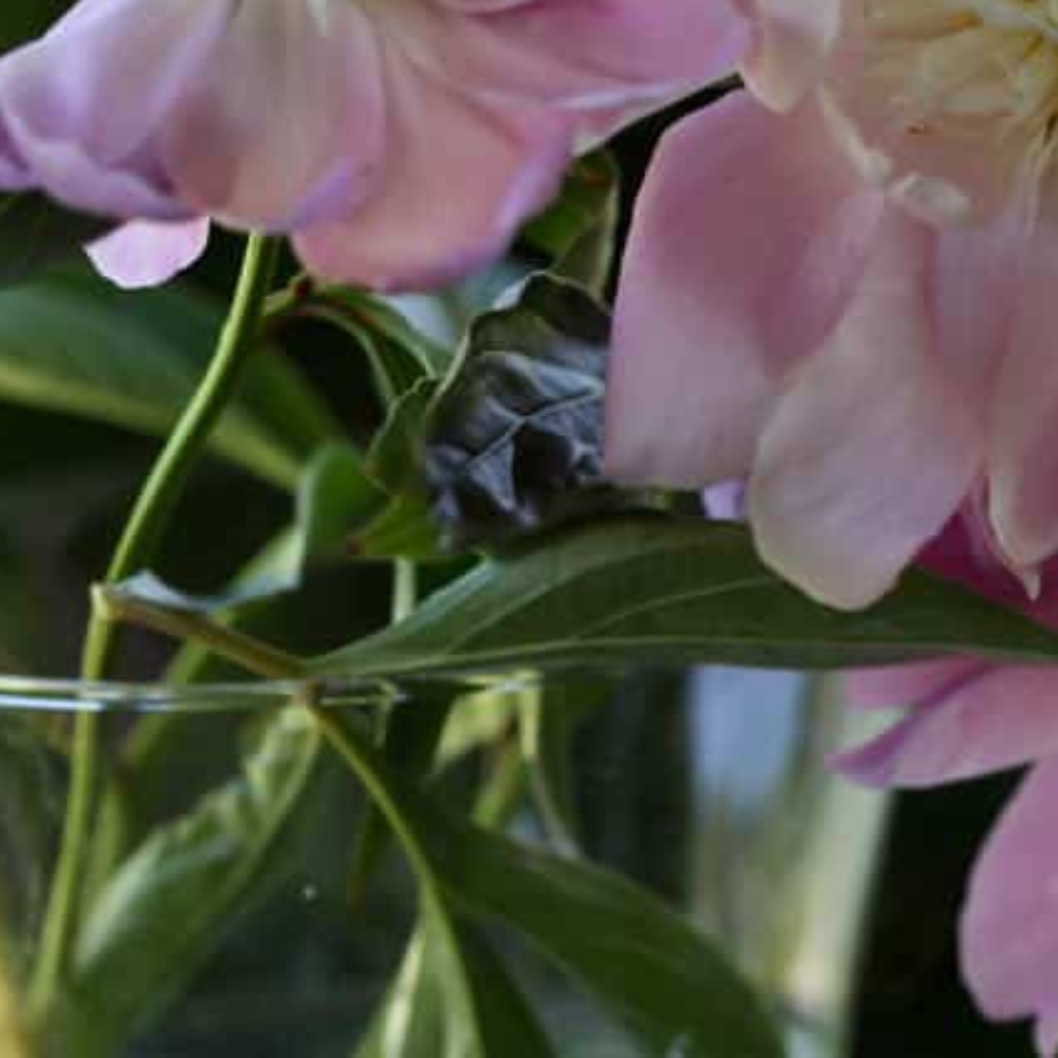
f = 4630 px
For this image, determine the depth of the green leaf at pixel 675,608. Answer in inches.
22.7 in
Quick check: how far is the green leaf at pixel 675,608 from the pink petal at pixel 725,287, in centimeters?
4.6 cm
